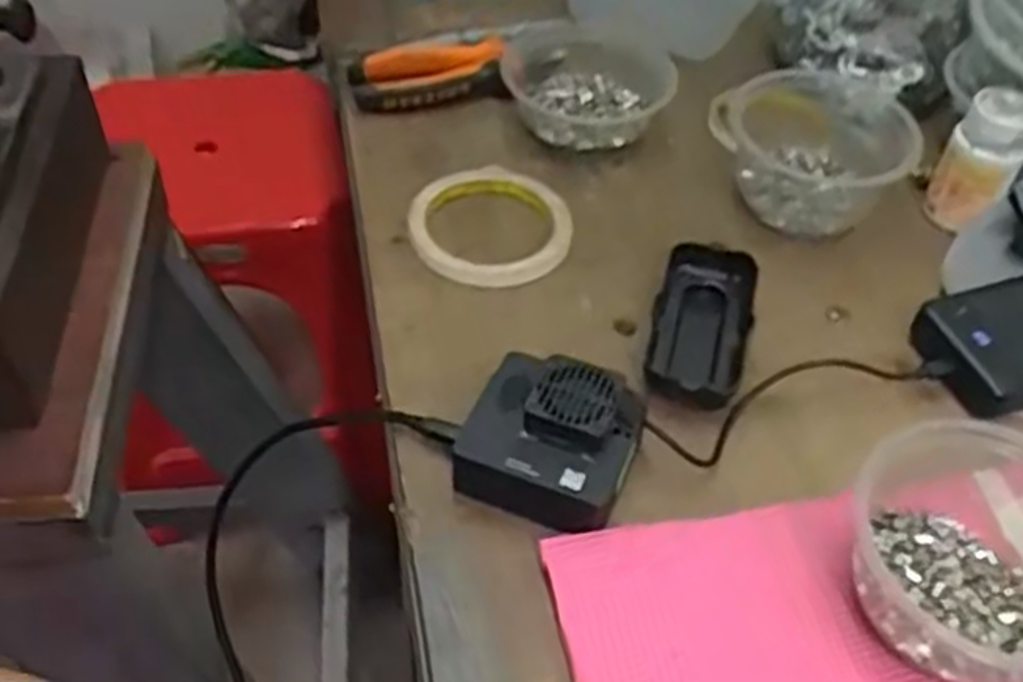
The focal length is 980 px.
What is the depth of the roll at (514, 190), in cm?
60.7
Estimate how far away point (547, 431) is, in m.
0.451
